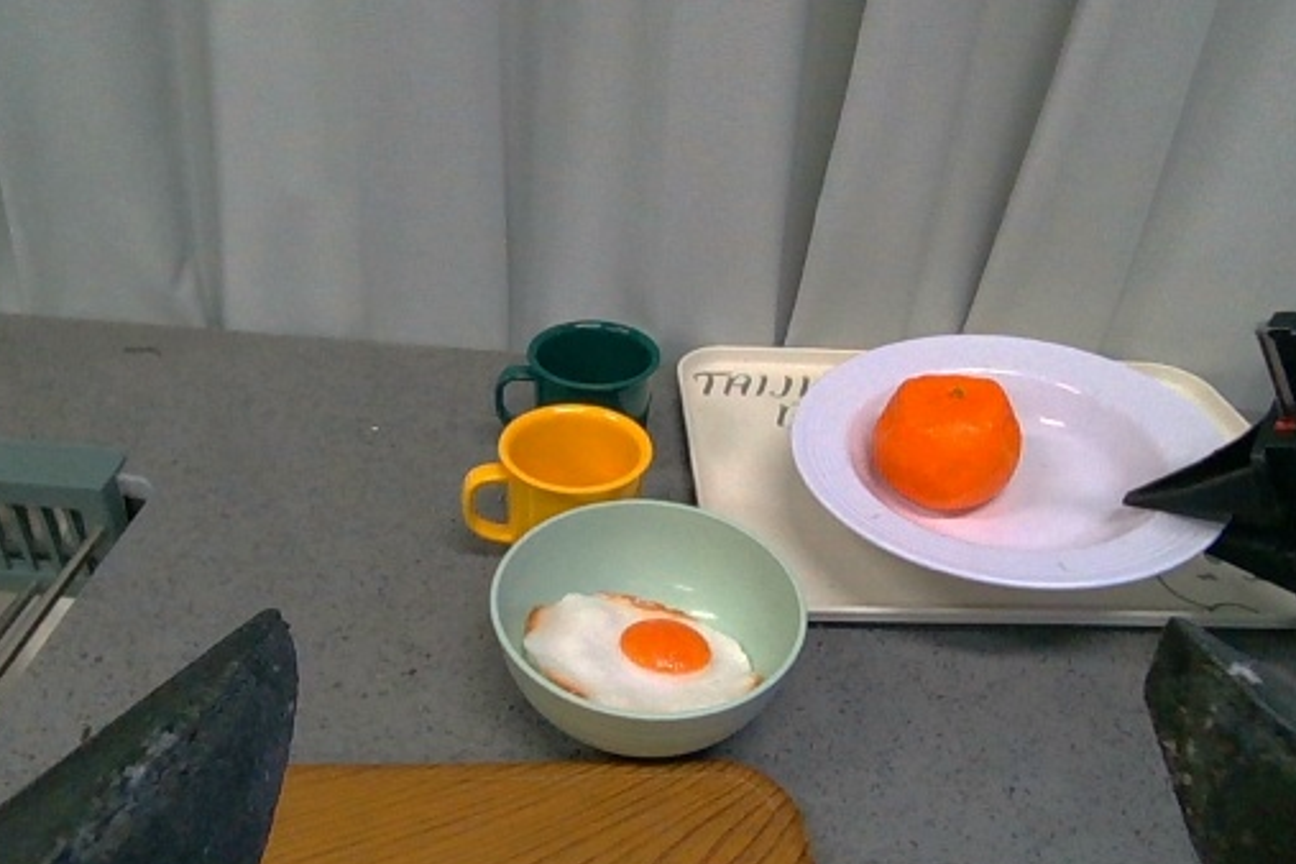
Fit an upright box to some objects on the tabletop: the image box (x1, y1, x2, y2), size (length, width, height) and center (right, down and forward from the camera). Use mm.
- light green bowl: [491, 498, 808, 759], [130, 128, 54], [1, 95, 446] mm

